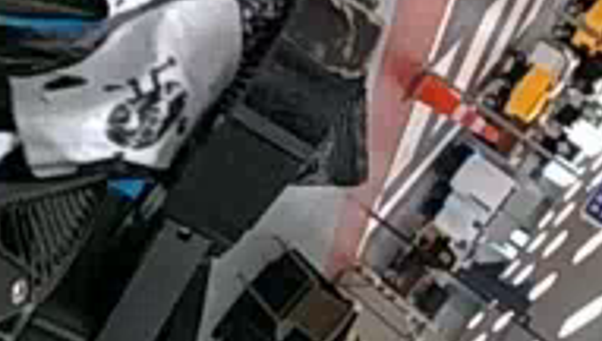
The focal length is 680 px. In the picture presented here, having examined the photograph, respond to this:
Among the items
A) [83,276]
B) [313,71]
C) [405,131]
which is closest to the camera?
[313,71]

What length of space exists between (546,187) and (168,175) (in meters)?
8.528

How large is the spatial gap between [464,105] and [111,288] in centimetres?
513.3

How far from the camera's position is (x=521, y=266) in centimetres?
810.4

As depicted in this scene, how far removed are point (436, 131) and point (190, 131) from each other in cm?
672.0

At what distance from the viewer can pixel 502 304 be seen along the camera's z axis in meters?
7.513

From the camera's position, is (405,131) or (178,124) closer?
(178,124)

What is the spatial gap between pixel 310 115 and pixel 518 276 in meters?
8.396

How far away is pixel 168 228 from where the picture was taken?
0.201m

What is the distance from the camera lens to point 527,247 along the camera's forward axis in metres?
8.121

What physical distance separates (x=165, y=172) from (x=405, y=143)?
592.4cm

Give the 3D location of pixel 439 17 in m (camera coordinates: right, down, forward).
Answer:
(0.951, -1.051, 4.565)

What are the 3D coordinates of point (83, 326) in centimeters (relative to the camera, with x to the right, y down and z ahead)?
(-6.5, 4.6, 21.2)

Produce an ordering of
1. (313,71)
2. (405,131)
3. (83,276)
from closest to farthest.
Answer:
(313,71)
(83,276)
(405,131)

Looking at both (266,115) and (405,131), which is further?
(405,131)

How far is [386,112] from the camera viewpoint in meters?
4.987

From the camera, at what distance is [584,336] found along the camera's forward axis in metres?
6.059

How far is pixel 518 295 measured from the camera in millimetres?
7567

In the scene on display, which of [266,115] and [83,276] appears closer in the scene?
[266,115]

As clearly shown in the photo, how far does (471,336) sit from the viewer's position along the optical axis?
25.715 feet

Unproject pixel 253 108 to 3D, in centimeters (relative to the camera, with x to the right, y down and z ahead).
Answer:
(-1.2, -1.6, 17.7)

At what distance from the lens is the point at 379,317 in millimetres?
7251
